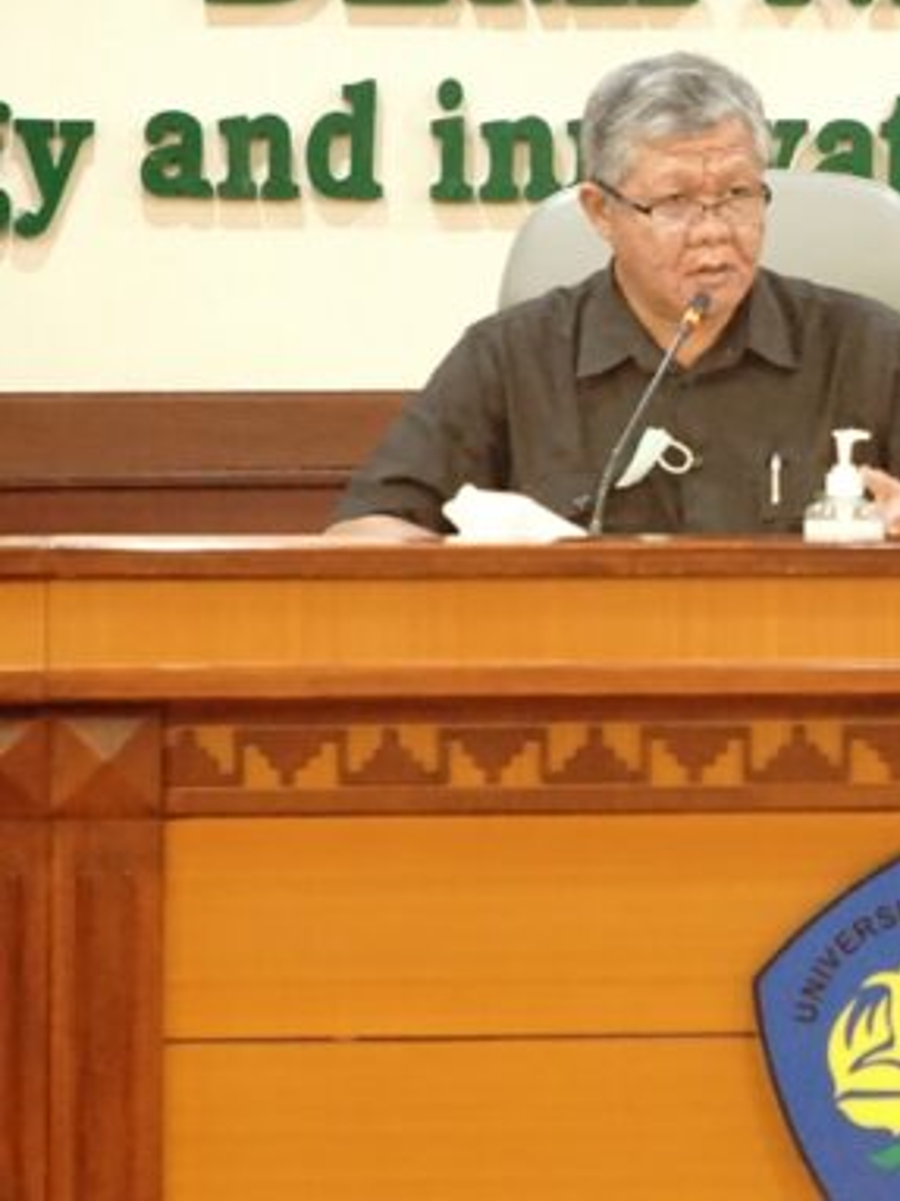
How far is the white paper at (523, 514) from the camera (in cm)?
596.0
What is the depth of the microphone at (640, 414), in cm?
602.0
